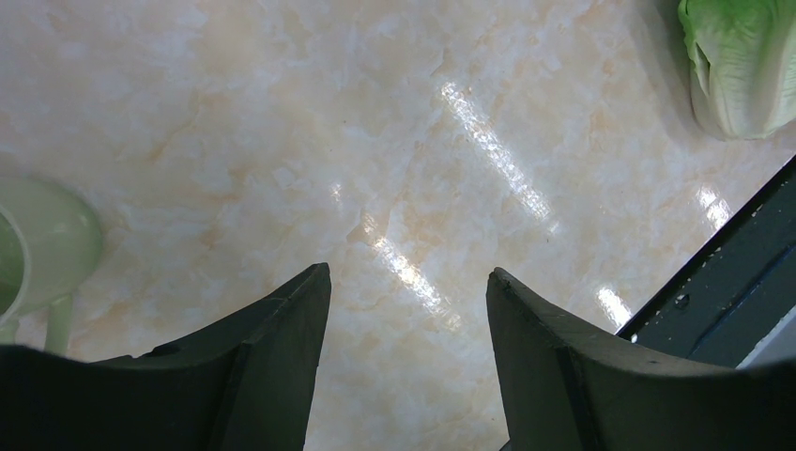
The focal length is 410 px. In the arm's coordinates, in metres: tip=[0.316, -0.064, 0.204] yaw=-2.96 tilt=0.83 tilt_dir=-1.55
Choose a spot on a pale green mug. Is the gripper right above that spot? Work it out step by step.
Pale green mug: at (51, 234)
Spot straight below the gripper: (364, 236)
Error right in the image ≈ -0.184 m
Error up in the image ≈ 0.009 m
Image right, in the arm's axes = (cos(yaw), sin(yaw)) = (cos(-2.96), sin(-2.96)) = (-0.984, -0.181)
Image up, in the arm's axes = (-sin(yaw), cos(yaw)) = (0.181, -0.984)
Move = error right × image right + error up × image up = -0.184 × (-0.984, -0.181) + 0.009 × (0.181, -0.984) = (0.183, 0.024) m
New position = tip + move = (0.316, -0.064) + (0.183, 0.024) = (0.499, -0.040) m
Distance to move = √(0.183² + 0.024²) = 0.185 m
Lined up (within 0.02 m)? 0.185 ≥ 0.02, so no
